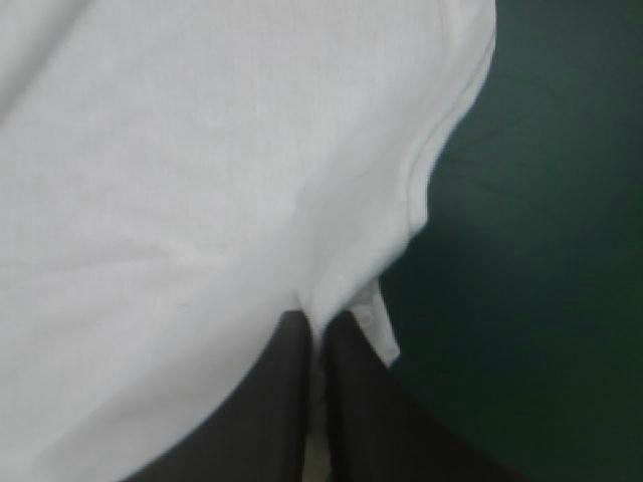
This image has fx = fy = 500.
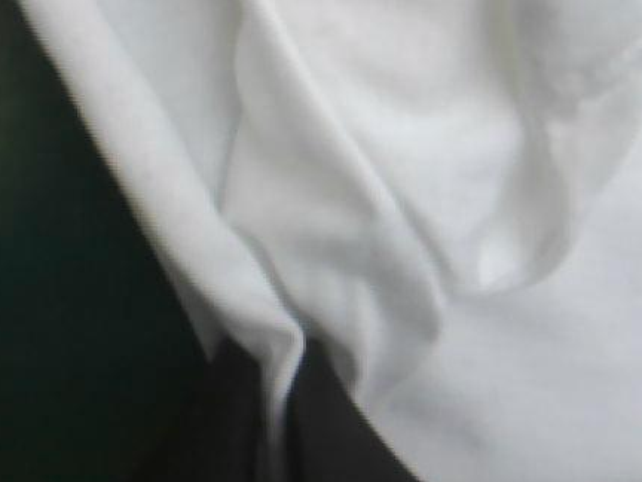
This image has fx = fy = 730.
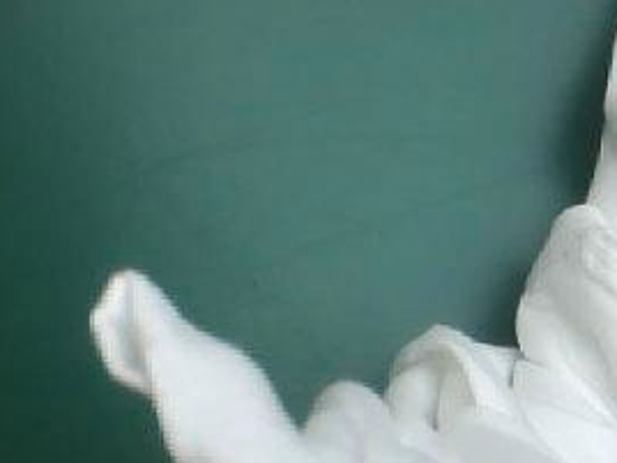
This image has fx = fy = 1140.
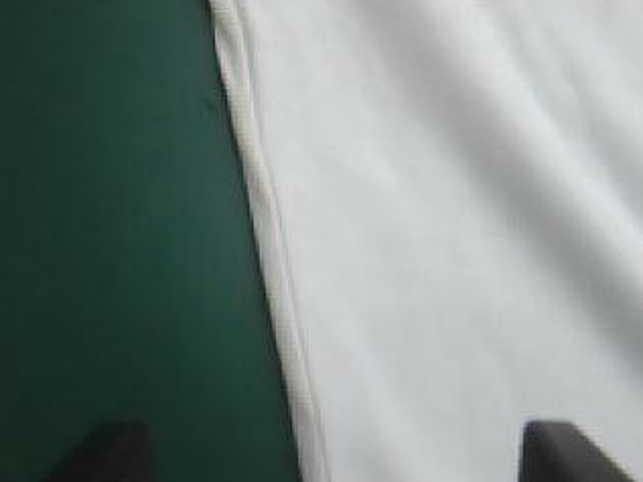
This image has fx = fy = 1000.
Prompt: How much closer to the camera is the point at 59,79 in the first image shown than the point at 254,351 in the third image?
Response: 12.6 cm

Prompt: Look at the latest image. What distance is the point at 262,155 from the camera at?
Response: 22.3 cm

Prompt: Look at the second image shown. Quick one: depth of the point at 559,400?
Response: 12.8 cm

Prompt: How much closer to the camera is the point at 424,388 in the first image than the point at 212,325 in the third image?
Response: 13.6 cm

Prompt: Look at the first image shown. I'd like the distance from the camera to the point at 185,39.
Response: 22.4 cm

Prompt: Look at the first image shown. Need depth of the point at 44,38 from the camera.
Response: 23.1 cm

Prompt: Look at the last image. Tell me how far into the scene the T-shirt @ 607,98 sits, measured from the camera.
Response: 23.6 cm

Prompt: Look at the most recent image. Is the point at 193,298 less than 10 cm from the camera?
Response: no

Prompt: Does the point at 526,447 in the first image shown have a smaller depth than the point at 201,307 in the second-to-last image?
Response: yes

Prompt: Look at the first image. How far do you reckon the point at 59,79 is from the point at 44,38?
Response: 1.9 cm

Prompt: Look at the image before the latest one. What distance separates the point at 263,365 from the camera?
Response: 35.9 cm

